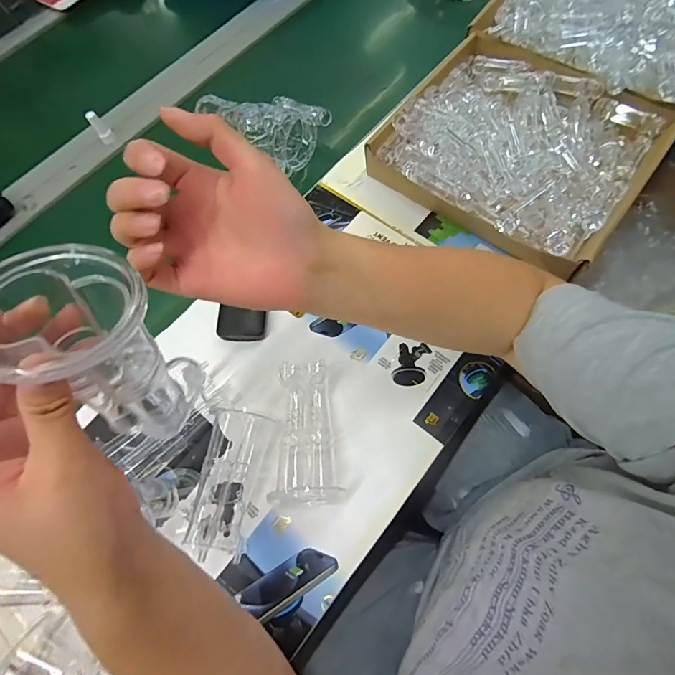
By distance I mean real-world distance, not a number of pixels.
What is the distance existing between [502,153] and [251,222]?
379 millimetres

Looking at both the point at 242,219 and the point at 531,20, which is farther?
the point at 531,20

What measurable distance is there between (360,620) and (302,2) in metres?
0.994

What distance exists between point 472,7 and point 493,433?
75.7cm

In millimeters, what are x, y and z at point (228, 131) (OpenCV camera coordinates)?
(-58, -111, 215)

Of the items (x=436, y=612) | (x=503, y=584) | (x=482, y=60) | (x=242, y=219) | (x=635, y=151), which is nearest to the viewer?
(x=242, y=219)

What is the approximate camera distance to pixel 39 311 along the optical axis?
0.199m

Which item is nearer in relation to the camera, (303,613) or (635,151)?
(303,613)

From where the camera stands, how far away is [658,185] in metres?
0.650

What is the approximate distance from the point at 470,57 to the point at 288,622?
737 mm

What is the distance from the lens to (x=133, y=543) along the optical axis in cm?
21.8

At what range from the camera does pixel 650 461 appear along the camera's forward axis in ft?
0.778

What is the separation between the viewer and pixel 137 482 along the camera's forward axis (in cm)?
40.7

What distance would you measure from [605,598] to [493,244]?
36.7cm

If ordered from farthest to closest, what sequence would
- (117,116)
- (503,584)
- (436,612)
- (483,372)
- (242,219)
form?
(117,116) → (483,372) → (436,612) → (503,584) → (242,219)

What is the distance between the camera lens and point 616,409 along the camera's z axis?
0.813 ft

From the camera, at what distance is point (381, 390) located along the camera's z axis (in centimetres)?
45.2

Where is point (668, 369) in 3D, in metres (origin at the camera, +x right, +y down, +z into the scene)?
(0.189, 0.018, 0.226)

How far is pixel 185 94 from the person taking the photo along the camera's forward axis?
684 millimetres

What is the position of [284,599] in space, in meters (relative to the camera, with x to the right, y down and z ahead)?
(-0.048, 0.241, 0.392)

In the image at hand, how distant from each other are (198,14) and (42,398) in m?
1.145

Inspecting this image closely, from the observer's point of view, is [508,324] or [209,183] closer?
[209,183]

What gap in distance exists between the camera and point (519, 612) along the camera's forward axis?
271 mm
